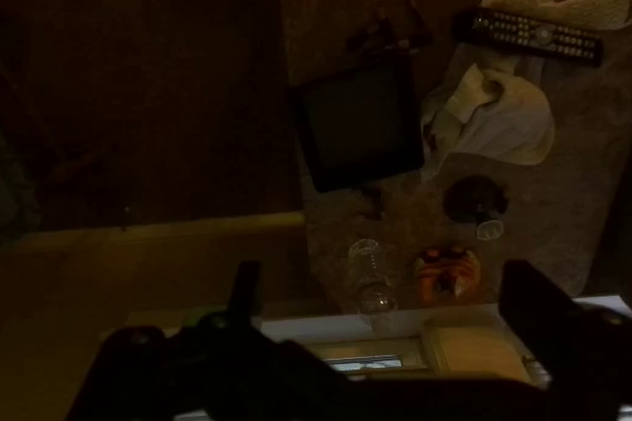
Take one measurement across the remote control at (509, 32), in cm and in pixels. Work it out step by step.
Real span ≈ 20.8 cm
Edges: (453, 20), (603, 53)
Span in the image = √((603 − 453)² + (53 − 20)²) = 154 px
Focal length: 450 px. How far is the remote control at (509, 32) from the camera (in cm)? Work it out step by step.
Distance = focal length × real span ÷ span in the image = 450 × 20.8 ÷ 154 = 60.8 cm
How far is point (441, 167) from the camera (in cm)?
72.8
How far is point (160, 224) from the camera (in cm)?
144.3
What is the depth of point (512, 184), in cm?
74.5
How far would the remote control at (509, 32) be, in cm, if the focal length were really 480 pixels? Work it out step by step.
Distance = focal length × real span ÷ span in the image = 480 × 20.8 ÷ 154 = 64.8 cm
